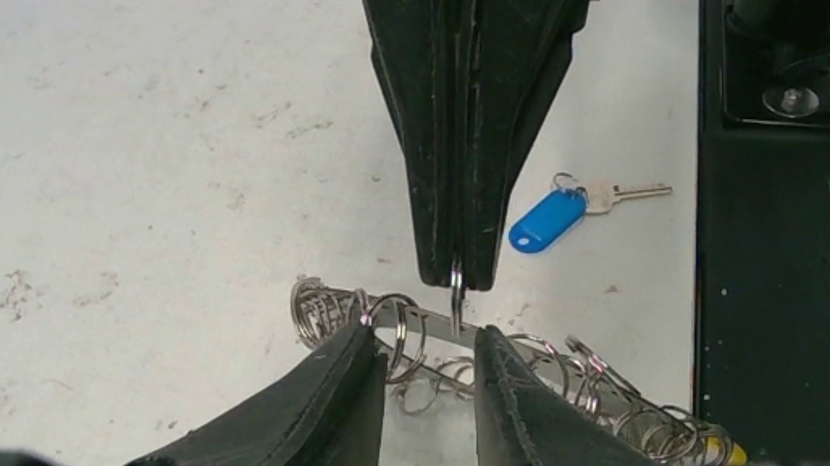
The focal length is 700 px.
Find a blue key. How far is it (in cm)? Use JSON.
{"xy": [562, 207], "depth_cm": 36.8}
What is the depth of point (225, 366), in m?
0.331
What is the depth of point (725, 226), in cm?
35.3
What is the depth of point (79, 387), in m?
0.333
